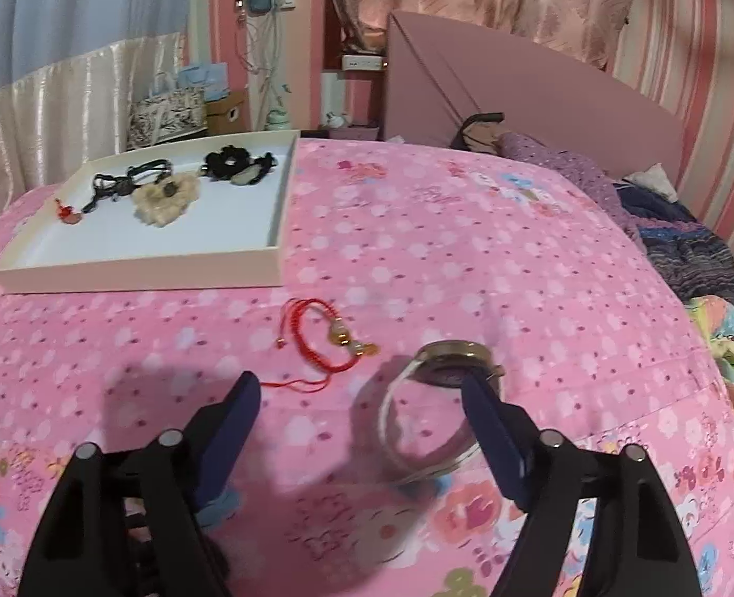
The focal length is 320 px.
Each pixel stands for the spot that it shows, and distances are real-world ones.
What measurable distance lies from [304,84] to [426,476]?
1.318 metres

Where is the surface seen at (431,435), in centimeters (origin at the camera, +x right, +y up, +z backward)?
(3.4, -7.2, -15.8)

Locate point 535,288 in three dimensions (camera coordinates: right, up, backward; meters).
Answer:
(0.132, 0.007, -0.228)

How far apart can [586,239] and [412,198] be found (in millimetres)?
202

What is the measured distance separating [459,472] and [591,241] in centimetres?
29.3

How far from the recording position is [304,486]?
13.4 cm

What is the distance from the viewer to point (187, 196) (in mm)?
269

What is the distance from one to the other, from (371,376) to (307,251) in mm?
118

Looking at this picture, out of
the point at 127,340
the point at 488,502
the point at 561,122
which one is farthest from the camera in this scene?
the point at 561,122

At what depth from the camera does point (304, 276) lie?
0.760 ft

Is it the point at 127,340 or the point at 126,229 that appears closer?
the point at 127,340

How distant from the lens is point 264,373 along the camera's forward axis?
0.575 feet

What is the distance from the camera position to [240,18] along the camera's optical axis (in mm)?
798

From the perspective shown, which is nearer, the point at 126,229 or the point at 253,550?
the point at 253,550

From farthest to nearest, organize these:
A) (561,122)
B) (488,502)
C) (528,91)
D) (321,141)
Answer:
(561,122)
(528,91)
(321,141)
(488,502)

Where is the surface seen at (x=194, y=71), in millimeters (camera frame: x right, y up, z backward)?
(-636, 833, -850)

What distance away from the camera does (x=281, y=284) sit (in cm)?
22.0

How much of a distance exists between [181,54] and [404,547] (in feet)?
4.897

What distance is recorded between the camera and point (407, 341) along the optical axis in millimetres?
198

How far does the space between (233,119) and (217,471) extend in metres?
1.238

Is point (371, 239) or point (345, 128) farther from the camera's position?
point (345, 128)

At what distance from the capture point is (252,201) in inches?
11.68

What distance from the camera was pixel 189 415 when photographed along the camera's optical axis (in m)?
0.150
